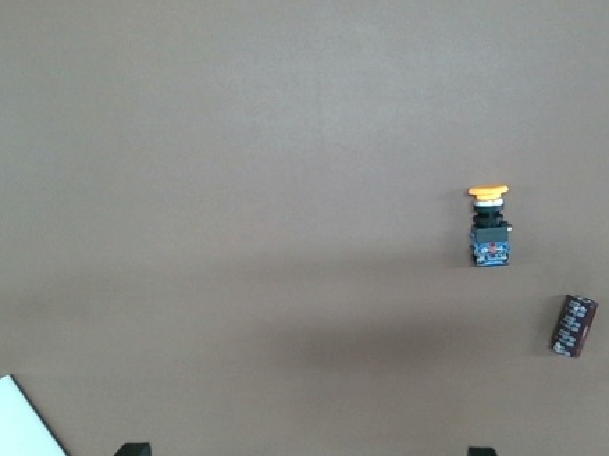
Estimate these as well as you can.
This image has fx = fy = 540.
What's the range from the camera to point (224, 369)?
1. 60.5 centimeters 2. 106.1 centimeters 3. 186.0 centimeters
1. 60.5 centimeters
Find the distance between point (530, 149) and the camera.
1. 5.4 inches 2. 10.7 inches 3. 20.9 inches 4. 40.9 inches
3. 20.9 inches
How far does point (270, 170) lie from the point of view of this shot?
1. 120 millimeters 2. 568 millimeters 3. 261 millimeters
2. 568 millimeters
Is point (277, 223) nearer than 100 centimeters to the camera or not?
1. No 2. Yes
2. Yes
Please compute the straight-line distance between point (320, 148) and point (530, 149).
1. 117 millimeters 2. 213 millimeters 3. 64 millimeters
2. 213 millimeters
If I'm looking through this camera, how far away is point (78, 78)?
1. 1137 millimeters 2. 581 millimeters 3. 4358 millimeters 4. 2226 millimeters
2. 581 millimeters
